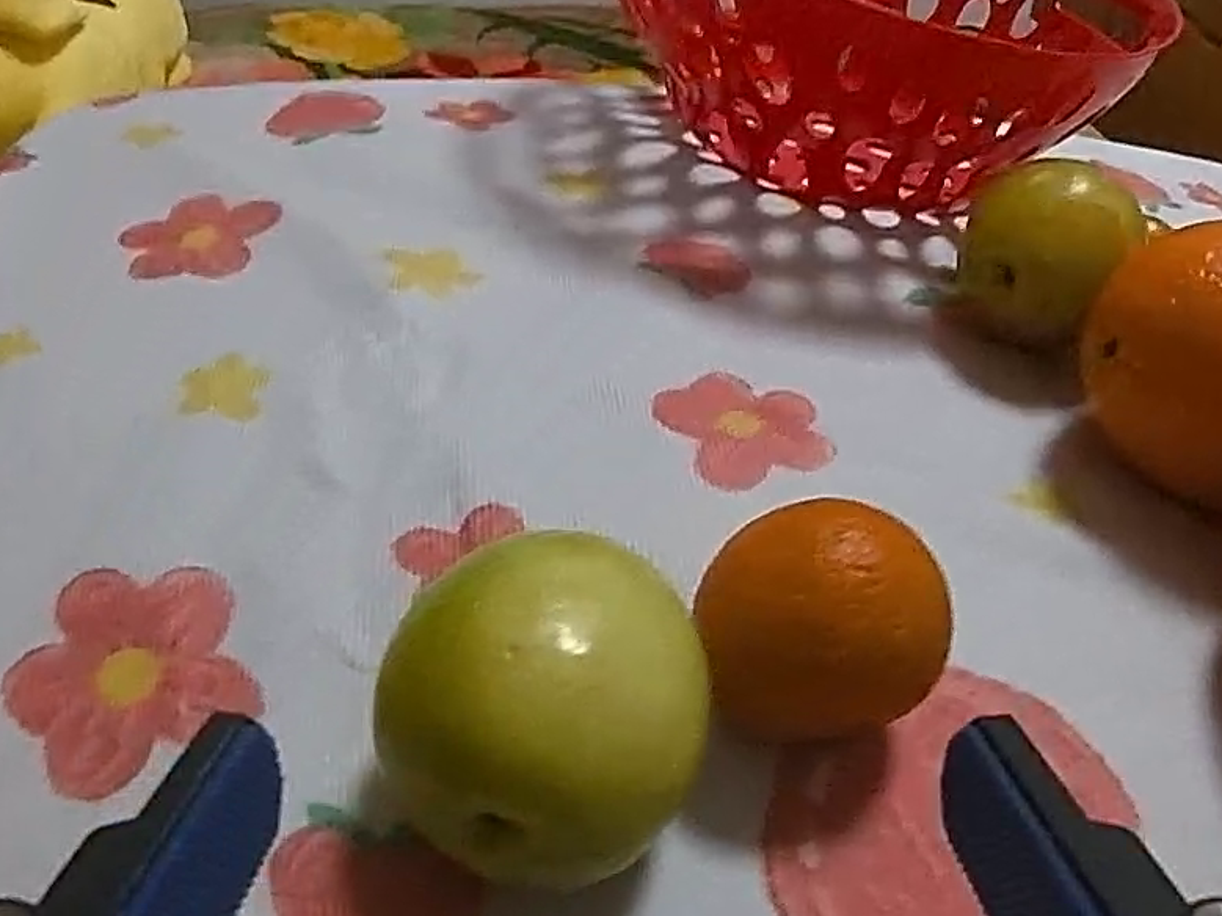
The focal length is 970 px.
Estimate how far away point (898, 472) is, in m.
0.231
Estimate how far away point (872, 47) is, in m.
0.256
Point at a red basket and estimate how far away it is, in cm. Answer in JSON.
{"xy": [877, 68], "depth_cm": 26.3}
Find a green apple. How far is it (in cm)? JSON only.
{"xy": [543, 703], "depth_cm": 12.1}
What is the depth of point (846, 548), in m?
0.150
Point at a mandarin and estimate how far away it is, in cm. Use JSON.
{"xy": [825, 620], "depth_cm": 14.5}
